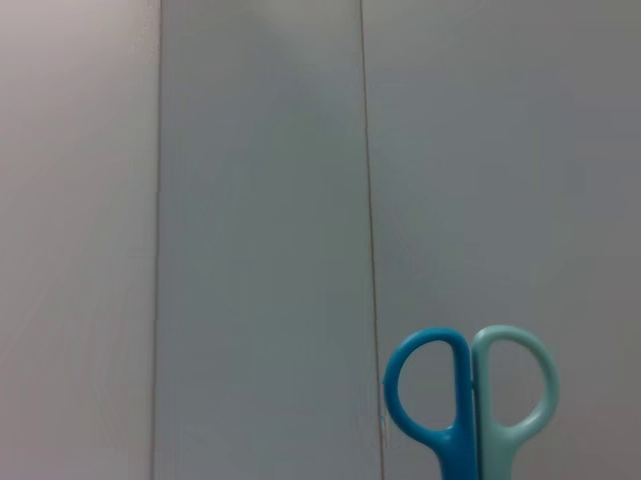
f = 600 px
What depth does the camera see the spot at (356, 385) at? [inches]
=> 21
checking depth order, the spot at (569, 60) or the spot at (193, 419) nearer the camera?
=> spot at (569, 60)
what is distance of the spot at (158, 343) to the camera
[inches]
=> 33
